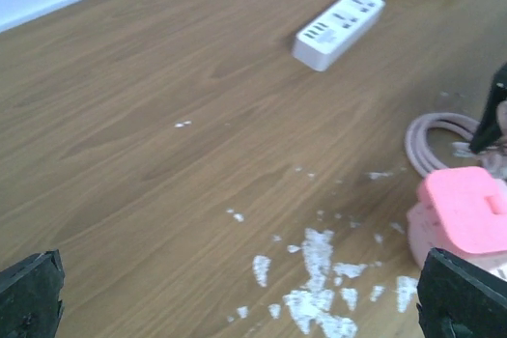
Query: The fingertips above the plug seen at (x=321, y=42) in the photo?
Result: No.
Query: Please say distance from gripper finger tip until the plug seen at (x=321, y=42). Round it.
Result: The distance separating the plug seen at (x=321, y=42) from the fingertips is 0.42m.
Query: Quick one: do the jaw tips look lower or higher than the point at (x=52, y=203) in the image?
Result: The jaw tips are lower in the image.
